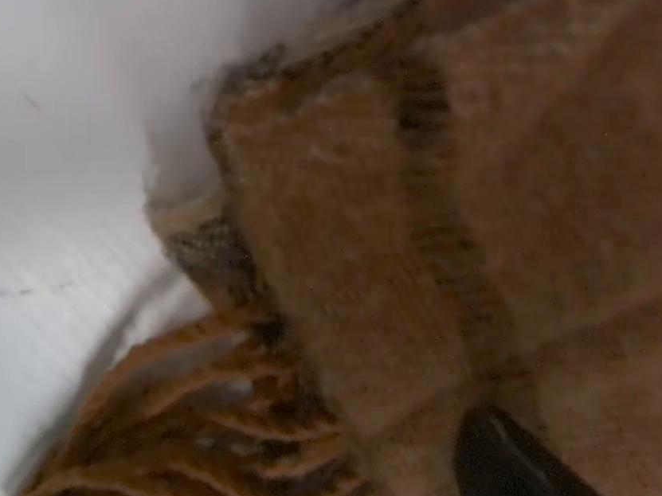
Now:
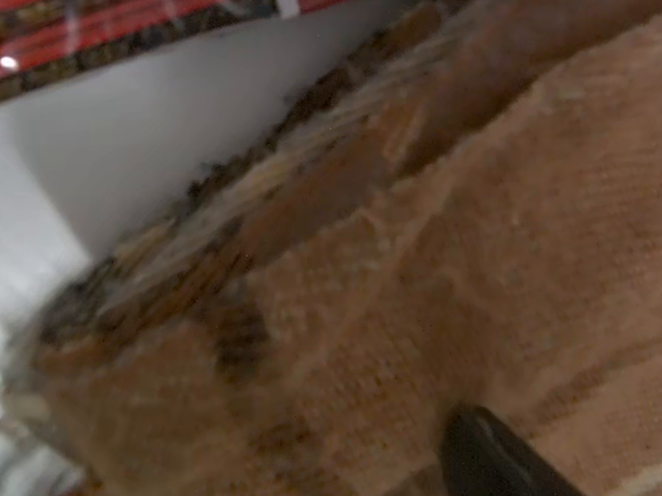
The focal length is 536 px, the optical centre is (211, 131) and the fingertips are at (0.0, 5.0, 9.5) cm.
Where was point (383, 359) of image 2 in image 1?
[553, 184]
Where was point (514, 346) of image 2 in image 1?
out of view
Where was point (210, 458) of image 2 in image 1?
[378, 235]
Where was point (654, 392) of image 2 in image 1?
out of view
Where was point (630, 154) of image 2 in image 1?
out of view
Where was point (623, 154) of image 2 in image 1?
out of view
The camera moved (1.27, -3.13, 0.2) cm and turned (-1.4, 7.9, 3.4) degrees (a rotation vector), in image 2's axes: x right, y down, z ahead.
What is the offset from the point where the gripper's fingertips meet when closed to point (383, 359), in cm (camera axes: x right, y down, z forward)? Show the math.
Match in image 1: (553, 184)
Lens distortion: small
Without the rotation = (553, 184) rotated by (1.4, -7.9, -3.4) degrees = (458, 151)
Parallax in y = 151 - 359 = -208 px
Pixels from centre = 151 - 131 = 20 px
Depth = (focal length · move down - pixels from centre · move ahead) / parallax = (536 · (-3.13) - 20 · 0.2) / (-208) = (-1677.68 - 4) / (-208) = -1681.68 / (-208) = 8.1 cm
Right of the camera ≈ 2.6 cm
Down from the camera ≈ 3.2 cm
Offset = (right, down, depth) - fingertips = (2.6, 3.2, 8.1) - (0.0, 5.0, 9.5) = (2.6, -1.8, -1.4) cm
Would the fingertips close on that exact spot? no
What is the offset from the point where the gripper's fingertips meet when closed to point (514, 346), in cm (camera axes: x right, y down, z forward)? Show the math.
Match in image 1: out of view, so can't triangulate
Depth ≈ 9.3 cm
Right of the camera ≈ 5.3 cm
Down from the camera ≈ 3.5 cm
Offset = (right, down, depth) - fingertips = (5.3, 3.5, 9.3) - (0.0, 5.0, 9.5) = (5.3, -1.5, -0.2) cm
Would the fingertips close on that exact spot? no
